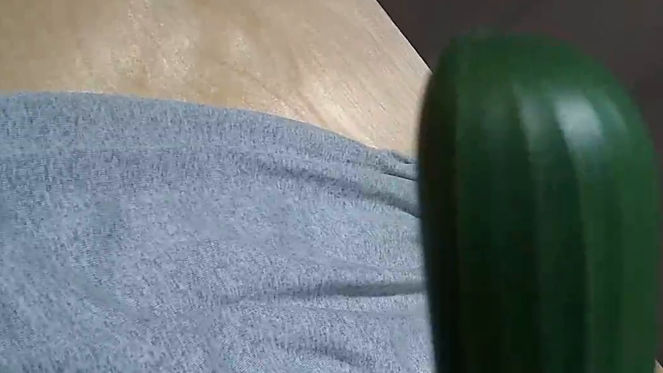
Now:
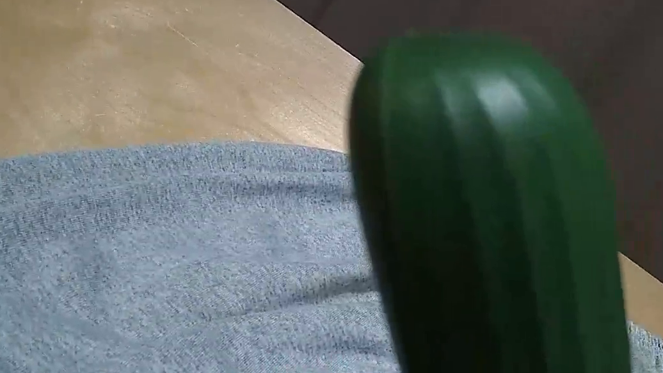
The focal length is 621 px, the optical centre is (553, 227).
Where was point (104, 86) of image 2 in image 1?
[160, 29]
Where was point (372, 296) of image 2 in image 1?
[360, 305]
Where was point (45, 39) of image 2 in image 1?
out of view
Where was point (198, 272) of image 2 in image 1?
[205, 249]
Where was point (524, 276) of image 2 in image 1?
moved
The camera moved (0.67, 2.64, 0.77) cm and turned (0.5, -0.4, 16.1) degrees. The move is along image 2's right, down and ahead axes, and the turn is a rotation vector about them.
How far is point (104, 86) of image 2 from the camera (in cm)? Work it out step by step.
In image 1: (160, 29)
Lens distortion: too large to triangulate
Depth by eye ≈ 23.7 cm
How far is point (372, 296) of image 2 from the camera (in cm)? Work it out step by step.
In image 1: (360, 305)
Lens distortion: small
Without the rotation = (360, 305) rotated by (-0.5, 0.4, -16.1) degrees = (394, 360)
Shift in y = 360 − 296 = 64 px
Pixels from centre = 360 − 227 = 133 px
Depth = (focal length × move down − pixels from centre × move ahead) / shift = (621 × 2.64 − 133 × 0.77) / 64 = (1639.44 − 102.41) / 64 = 1537.03 / 64 = 24.0 cm
